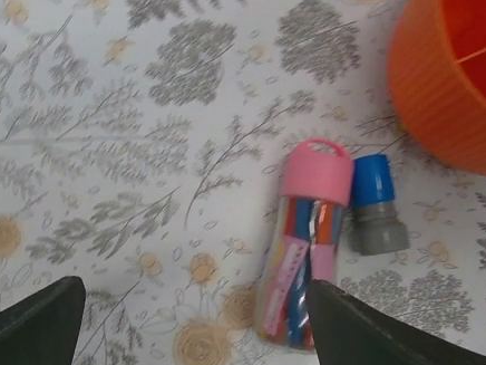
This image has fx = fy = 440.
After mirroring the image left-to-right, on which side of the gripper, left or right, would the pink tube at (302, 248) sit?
left
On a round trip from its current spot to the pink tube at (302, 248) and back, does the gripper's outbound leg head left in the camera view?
no
